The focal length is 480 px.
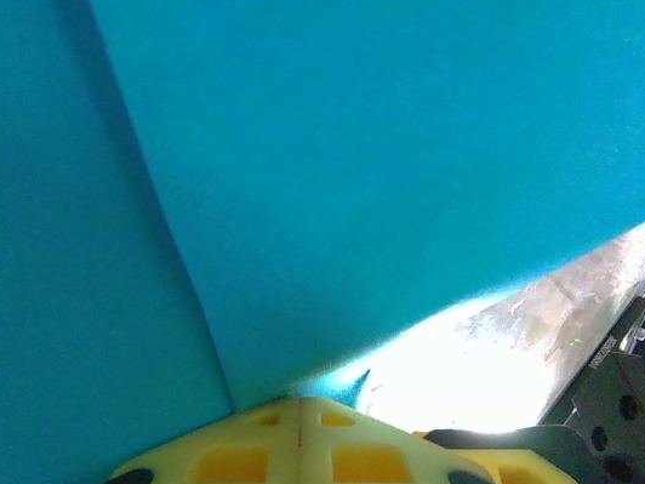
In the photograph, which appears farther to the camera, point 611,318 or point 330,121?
point 611,318

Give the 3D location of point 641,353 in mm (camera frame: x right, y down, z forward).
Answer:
(305, 107, 469)

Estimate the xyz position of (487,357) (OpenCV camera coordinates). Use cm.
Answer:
(6.1, 4.2, 17.8)

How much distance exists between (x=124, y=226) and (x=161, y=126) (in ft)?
0.045

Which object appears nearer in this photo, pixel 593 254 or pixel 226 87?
pixel 226 87

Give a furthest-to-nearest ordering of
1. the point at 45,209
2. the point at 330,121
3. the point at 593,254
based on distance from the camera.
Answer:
the point at 593,254, the point at 330,121, the point at 45,209

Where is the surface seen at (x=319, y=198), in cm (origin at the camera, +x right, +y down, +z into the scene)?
(-0.1, -0.7, 8.0)

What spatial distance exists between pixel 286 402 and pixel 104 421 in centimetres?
3.2

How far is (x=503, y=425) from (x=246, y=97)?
0.752 ft

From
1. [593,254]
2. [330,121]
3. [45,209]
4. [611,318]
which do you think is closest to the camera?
[45,209]

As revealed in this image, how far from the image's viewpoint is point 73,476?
0.065 metres

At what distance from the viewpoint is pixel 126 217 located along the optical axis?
0.198ft

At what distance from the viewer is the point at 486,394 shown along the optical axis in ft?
0.643

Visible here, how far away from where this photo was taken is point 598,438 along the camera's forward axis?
0.453ft

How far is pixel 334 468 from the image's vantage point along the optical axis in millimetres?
70

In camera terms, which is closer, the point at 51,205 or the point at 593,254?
the point at 51,205

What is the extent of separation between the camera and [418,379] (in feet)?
0.463

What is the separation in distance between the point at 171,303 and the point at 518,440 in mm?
100

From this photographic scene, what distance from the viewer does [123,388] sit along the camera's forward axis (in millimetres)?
67

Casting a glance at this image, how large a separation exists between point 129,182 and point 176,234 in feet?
0.033

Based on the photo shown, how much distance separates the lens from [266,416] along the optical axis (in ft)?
0.266

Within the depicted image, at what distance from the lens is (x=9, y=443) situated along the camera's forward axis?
0.058 meters

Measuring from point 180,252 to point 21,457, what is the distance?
0.112 ft
